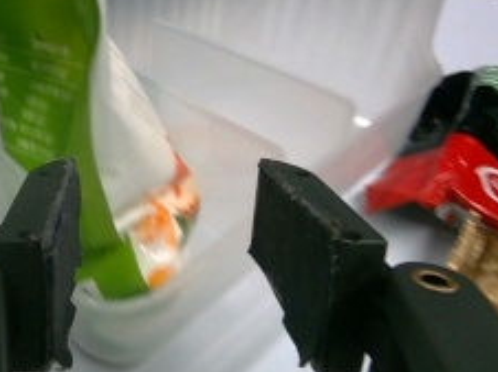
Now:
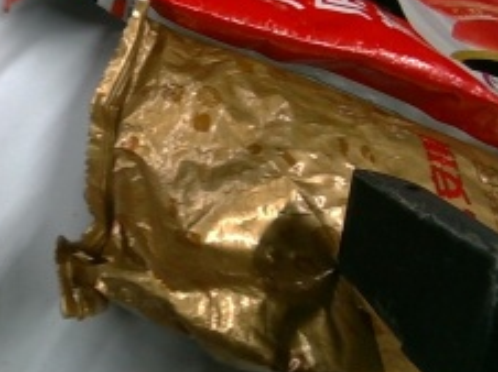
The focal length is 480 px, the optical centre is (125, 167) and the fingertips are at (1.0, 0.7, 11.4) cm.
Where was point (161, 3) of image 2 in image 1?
[486, 217]
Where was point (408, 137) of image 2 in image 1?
out of view
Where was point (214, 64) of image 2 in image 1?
out of view
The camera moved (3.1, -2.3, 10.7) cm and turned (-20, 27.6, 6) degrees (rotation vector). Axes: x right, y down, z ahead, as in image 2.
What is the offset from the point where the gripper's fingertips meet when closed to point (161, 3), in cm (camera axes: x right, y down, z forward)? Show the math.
Same point in image 1: (486, 217)
Lens distortion: too large to triangulate
Depth by eye ≈ 13.1 cm
Right of the camera = (x - centre x) × depth / focal length = (161 - 125) × 13.1 / 480 = 1.0 cm
Down from the camera = (y - centre y) × depth / focal length = (3 - 167) × 13.1 / 480 = -4.5 cm
From the fingertips = (right, down, depth) - fingertips = (1.0, -4.5, 13.1) - (1.0, 0.7, 11.4) = (0.0, -5.2, 1.7) cm
Is that point where the fingertips would close? no
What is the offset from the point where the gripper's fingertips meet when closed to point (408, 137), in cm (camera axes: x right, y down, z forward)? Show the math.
Same point in image 1: out of view, so can't triangulate
Depth by eye ≈ 12.3 cm
Right of the camera = (x - centre x) × depth / focal length = (408 - 125) × 12.3 / 480 = 7.3 cm
Down from the camera = (y - centre y) × depth / focal length = (137 - 167) × 12.3 / 480 = -0.8 cm
From the fingertips = (right, down, depth) - fingertips = (7.3, -0.8, 12.3) - (1.0, 0.7, 11.4) = (6.3, -1.5, 0.9) cm
Is that point where the fingertips would close? no
